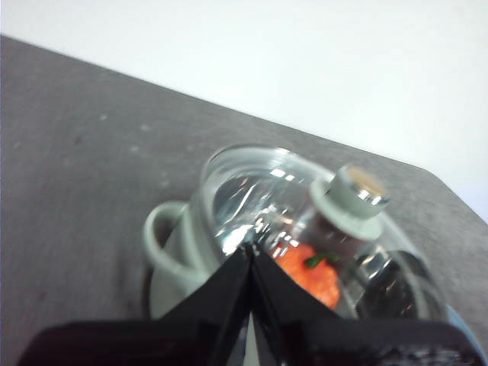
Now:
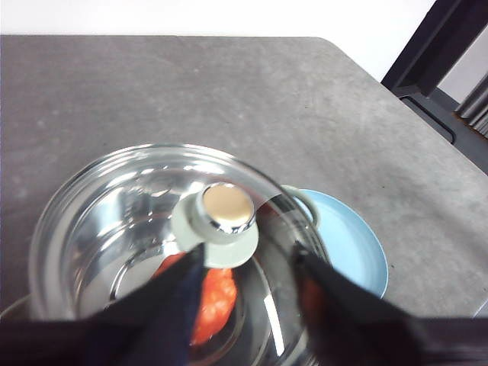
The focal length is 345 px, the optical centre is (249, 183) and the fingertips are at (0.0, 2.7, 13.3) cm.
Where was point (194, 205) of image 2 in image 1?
[336, 176]
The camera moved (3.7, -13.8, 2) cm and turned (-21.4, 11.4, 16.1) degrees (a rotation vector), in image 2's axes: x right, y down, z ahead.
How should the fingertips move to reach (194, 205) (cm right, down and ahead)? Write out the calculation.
In image 1: (336, 176)
Lens distortion: small
With the camera's turn undone = (336, 176) rotated by (21.4, -11.4, -16.1) degrees = (246, 27)
Parallax in y = 27 - 205 = -178 px
Pixels from centre = 27 - 183 = -156 px
Depth = (focal length · move down - pixels from centre · move ahead) / parallax = (345 · (-13.8) - (-156) · 2) / (-178) = (-4761 - (-312)) / (-178) = -4449 / (-178) = 25.0 cm
Right of the camera = (x - centre x) · depth / focal length = (194 - 249) · 25.0 / 345 = -4.0 cm
Down from the camera = (y - centre y) · depth / focal length = (205 - 183) · 25.0 / 345 = 1.6 cm
Offset = (right, down, depth) - fingertips = (-4.0, 1.6, 25.0) - (0.0, 2.7, 13.3) = (-4.0, -1.1, 11.7) cm
Between the fingers? no
